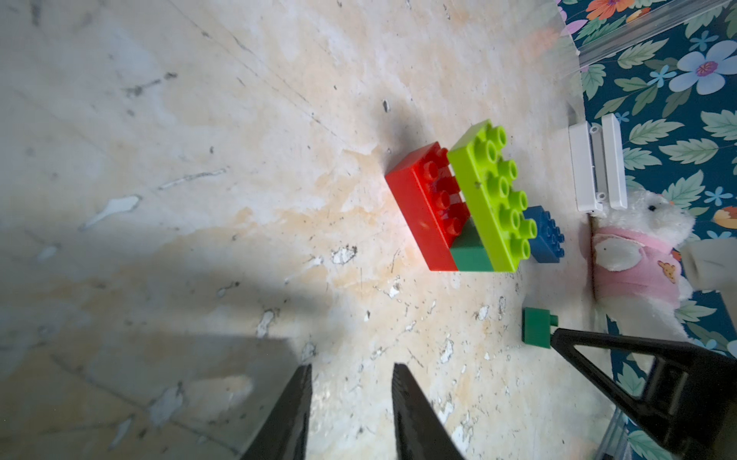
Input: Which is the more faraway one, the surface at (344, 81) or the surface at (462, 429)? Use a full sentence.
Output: Depth comparison of the surface at (344, 81) and the surface at (462, 429): the farther is the surface at (462, 429).
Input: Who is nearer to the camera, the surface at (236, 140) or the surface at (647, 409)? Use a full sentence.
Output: Weighing the surface at (236, 140) against the surface at (647, 409) for camera distance, the nearer is the surface at (236, 140).
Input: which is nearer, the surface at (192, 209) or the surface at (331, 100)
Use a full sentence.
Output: Measured from the camera, the closer of the surface at (192, 209) and the surface at (331, 100) is the surface at (192, 209).
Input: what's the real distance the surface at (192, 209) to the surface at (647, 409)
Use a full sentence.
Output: The distance from the surface at (192, 209) to the surface at (647, 409) is 29 centimetres.
